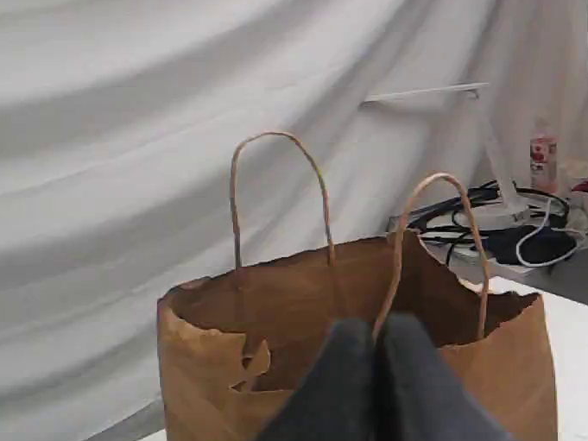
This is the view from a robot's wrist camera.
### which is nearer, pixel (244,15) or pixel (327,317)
pixel (327,317)

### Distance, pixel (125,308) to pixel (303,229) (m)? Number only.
0.39

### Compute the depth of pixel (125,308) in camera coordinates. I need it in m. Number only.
1.50

